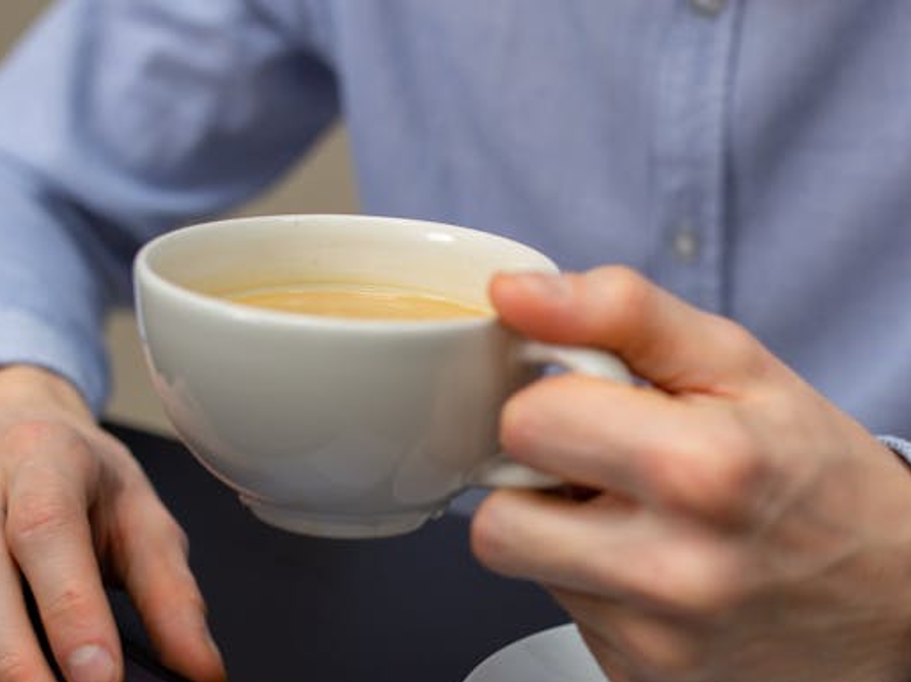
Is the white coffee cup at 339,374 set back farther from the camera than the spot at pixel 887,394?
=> no
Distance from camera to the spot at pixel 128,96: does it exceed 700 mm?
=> yes
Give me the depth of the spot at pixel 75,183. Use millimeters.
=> approximately 942 mm
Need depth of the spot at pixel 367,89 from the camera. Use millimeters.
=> approximately 922 mm
